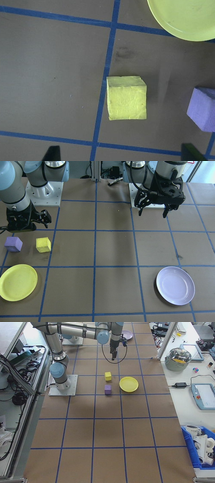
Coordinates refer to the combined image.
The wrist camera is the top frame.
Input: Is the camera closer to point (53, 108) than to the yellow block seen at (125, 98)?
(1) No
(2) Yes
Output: (1)
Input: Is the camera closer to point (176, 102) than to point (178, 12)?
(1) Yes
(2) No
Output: (2)
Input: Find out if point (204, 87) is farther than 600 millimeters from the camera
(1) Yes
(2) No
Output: (2)
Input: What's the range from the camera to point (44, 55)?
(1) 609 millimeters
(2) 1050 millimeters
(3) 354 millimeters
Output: (3)
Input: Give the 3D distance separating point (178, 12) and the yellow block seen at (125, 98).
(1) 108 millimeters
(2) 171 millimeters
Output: (2)
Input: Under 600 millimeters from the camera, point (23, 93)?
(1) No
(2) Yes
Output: (2)
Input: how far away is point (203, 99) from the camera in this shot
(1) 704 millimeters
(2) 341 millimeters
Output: (2)
